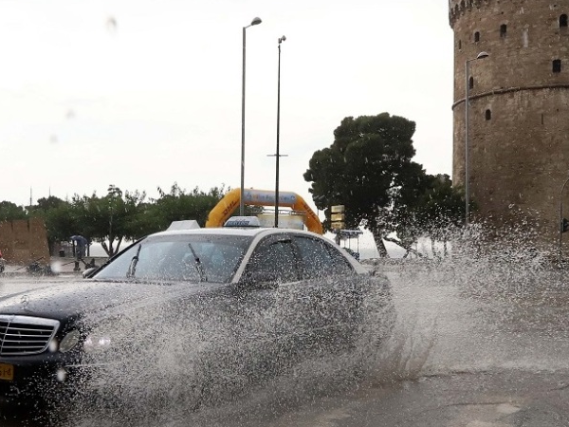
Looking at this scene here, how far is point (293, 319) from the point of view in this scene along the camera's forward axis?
696cm

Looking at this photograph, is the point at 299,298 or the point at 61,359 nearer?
the point at 61,359

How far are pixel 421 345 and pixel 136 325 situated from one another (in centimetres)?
476

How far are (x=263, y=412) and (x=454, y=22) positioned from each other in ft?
175

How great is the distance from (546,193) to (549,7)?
11386 millimetres

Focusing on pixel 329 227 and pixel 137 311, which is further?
pixel 329 227

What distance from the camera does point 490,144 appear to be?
53252 millimetres

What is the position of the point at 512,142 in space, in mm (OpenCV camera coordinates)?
(14358, -4448, 51962)

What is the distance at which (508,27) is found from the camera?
2034 inches

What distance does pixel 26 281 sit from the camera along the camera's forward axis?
25692 mm

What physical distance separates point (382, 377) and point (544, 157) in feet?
150

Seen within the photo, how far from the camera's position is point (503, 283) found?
30.2m

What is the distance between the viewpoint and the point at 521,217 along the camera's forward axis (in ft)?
169

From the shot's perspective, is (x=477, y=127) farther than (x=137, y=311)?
Yes

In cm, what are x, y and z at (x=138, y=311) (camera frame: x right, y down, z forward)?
(-102, 69, 605)

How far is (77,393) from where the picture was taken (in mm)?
5889

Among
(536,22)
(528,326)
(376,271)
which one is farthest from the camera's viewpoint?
(536,22)

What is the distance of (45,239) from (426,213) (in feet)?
75.6

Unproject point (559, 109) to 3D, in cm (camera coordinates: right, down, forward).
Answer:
(1682, -634, 5010)

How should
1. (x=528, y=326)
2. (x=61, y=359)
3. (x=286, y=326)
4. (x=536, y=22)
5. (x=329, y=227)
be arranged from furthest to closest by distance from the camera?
(x=329, y=227) > (x=536, y=22) > (x=528, y=326) > (x=286, y=326) > (x=61, y=359)

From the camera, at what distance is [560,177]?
165ft

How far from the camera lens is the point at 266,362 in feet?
21.8

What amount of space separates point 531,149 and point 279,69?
20.4m
